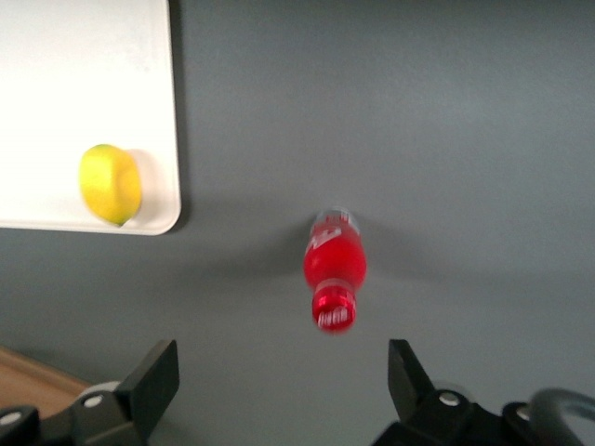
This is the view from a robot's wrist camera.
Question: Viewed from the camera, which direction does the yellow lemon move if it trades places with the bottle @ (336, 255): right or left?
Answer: right

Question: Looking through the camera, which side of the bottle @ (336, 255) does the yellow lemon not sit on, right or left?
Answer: right

